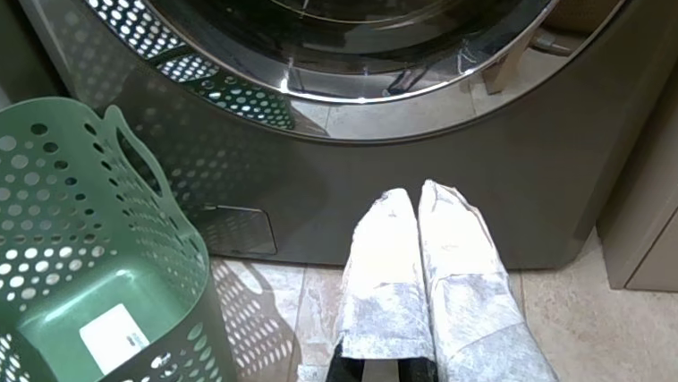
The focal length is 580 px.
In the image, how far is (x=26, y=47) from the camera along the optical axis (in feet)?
2.271

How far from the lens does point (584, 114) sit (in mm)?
612

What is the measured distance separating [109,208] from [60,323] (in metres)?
0.187

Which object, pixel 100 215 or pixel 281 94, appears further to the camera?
pixel 100 215

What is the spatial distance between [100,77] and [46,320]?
394mm

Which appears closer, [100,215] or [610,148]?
[610,148]

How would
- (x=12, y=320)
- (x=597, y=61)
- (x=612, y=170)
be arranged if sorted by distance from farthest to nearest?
(x=12, y=320)
(x=612, y=170)
(x=597, y=61)

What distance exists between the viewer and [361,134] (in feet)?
2.105

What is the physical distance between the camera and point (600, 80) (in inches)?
22.65

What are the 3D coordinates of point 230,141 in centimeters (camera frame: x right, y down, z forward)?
(-12.7, -5.8, 70.0)

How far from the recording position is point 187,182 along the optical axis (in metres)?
0.772

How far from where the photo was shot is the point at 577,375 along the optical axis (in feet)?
2.496

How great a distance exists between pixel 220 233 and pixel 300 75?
336mm

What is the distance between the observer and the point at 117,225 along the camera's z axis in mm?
849

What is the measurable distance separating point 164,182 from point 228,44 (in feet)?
0.489

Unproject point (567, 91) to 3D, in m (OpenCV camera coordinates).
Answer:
(0.234, -0.102, 0.589)

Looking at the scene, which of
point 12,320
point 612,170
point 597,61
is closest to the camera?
point 597,61

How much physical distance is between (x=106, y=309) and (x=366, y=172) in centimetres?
44.9

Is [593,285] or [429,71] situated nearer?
[429,71]

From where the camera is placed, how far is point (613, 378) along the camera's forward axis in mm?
754

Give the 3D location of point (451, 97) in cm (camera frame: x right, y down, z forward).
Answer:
(11.5, -9.5, 59.0)

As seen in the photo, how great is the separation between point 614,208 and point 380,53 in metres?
0.464

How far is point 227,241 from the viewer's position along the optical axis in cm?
86.3
